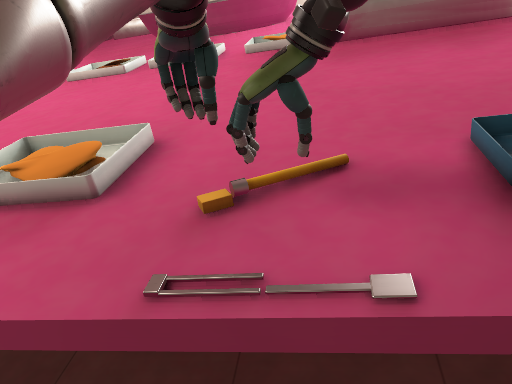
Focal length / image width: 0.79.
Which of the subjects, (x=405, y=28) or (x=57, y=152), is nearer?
(x=57, y=152)

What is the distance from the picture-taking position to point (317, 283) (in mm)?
452

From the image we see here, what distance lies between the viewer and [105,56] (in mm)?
3200

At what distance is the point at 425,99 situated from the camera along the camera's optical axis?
96.7cm

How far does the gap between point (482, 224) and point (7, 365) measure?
1.59m

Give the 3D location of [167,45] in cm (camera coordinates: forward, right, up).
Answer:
(48.9, -10.6, 17.6)

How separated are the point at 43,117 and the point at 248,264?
1.31 meters

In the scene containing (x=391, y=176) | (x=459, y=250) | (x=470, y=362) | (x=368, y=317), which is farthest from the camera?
(x=470, y=362)

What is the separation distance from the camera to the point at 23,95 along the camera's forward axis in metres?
0.21

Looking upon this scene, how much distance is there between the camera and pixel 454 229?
1.638 ft

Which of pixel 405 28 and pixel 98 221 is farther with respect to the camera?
pixel 405 28

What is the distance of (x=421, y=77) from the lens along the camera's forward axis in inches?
45.21

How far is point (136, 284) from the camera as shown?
19.81 inches

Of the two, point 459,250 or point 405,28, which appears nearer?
point 459,250

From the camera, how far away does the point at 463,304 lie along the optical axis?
1.285 feet

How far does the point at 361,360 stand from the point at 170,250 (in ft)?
2.95

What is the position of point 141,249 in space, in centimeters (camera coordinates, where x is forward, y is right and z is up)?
(57.4, -16.2, -8.1)

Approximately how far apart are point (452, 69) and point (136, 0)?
110.5 centimetres

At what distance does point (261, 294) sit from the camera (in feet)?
1.48

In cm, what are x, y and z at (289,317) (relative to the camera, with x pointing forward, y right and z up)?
(41.3, 3.4, -12.7)

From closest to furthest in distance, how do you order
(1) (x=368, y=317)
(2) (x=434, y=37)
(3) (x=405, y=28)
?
(1) (x=368, y=317) < (2) (x=434, y=37) < (3) (x=405, y=28)

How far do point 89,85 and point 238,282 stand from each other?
183.4 centimetres

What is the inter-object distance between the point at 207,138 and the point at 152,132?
0.20 meters
